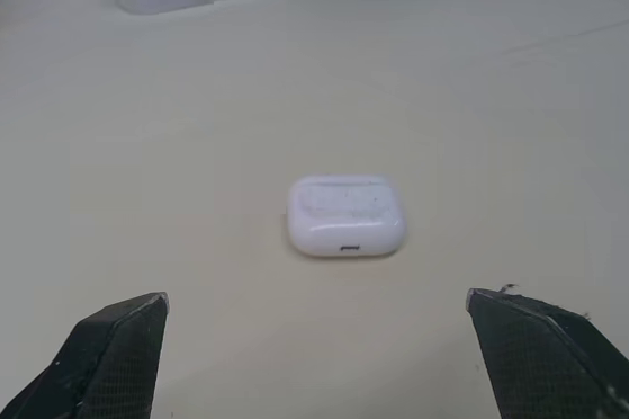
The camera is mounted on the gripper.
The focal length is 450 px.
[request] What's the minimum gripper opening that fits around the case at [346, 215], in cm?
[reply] ~5.2 centimeters
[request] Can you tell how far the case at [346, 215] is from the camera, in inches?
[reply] ~7.7 inches
